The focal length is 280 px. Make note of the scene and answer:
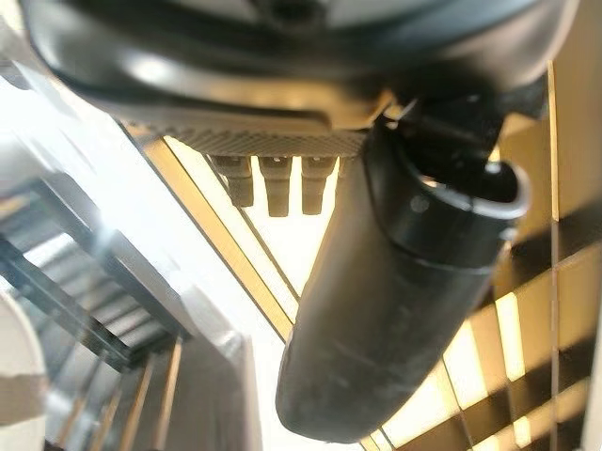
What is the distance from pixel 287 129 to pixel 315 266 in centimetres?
3.4

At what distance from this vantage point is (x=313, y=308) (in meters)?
0.07

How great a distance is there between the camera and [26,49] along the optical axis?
0.743 feet

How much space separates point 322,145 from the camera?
7.5 centimetres

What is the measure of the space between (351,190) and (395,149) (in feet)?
0.04

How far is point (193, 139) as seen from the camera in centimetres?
6.7

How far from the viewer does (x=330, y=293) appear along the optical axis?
0.07m

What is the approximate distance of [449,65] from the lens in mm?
46

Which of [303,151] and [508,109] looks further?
[303,151]

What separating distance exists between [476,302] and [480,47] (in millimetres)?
47

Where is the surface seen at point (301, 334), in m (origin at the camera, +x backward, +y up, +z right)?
(-0.080, -0.027, -0.004)

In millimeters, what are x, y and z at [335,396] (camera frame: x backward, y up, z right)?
(-77, -43, 6)

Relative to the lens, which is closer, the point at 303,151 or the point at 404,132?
the point at 404,132

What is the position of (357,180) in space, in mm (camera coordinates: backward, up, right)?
(-58, 11, 9)

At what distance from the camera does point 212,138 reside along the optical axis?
0.07 meters

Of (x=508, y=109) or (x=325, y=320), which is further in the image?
(x=325, y=320)

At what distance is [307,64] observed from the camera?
0.153 ft

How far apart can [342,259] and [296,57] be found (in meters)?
0.04

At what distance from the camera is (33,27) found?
0.04 m

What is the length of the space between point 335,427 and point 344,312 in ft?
0.14
